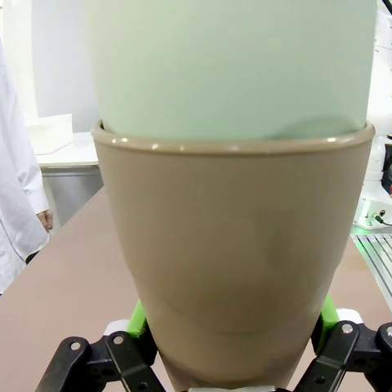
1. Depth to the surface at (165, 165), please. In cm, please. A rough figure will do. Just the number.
6
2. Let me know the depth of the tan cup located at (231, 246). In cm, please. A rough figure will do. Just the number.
6
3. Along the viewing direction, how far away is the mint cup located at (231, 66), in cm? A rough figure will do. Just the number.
5
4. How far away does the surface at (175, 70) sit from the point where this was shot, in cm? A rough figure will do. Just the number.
5
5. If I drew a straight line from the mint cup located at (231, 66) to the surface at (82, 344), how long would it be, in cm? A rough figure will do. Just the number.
9
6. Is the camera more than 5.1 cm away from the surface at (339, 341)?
yes
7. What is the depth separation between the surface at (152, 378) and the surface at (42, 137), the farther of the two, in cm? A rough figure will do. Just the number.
115
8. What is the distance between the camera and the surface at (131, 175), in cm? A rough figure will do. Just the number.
6
